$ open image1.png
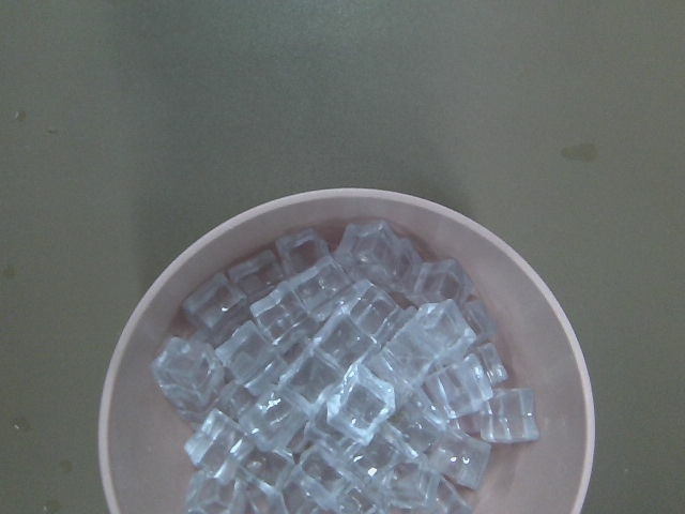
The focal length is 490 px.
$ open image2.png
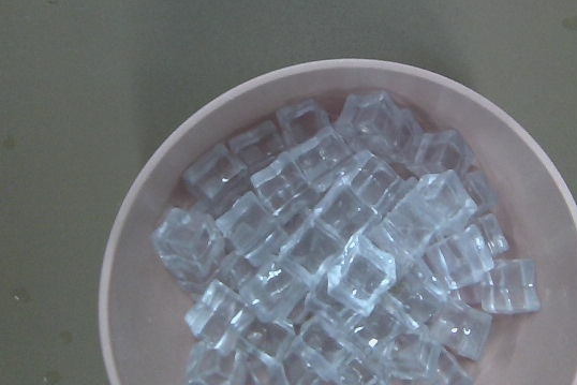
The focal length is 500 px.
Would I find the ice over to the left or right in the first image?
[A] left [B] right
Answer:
B
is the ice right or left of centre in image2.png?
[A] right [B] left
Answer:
A
